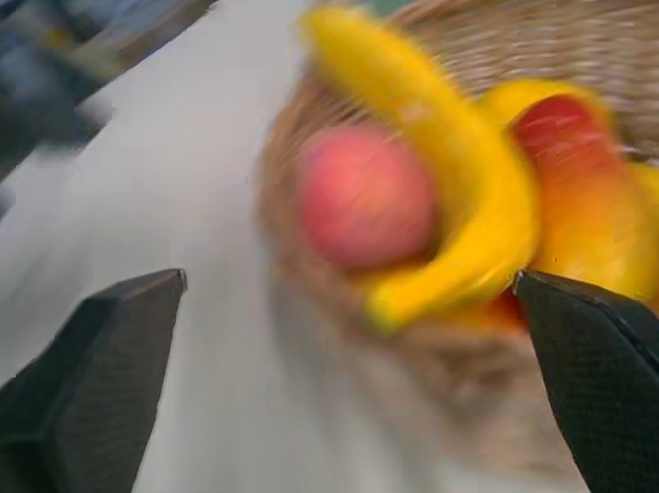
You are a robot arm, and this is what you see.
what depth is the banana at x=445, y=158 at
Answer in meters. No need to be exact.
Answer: 0.19 meters
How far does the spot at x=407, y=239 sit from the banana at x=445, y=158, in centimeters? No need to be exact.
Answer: 4 centimeters
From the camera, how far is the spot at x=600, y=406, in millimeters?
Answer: 74 millimeters
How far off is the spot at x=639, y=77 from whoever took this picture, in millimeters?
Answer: 239 millimeters
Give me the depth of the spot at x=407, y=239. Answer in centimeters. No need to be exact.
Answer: 19 centimeters
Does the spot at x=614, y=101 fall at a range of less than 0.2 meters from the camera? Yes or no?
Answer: no
